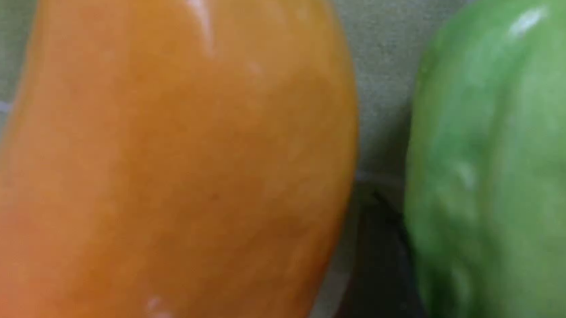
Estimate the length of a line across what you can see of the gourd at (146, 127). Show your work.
Physical size ≈ 6.1 cm
Opposite edges: (18, 89), (349, 189)
Apparent size = √((349 − 18)² + (189 − 89)²) = 346 px
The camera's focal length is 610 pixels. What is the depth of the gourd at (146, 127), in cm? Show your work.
Depth = focal length × physical size / apparent size = 610 × 6.1 / 346 = 10.8 cm
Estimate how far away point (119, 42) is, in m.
0.09
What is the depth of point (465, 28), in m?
0.09
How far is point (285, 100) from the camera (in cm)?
10.0
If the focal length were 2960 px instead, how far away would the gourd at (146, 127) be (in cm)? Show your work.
Depth = focal length × physical size / apparent size = 2960 × 6.1 / 346 = 52.2 cm
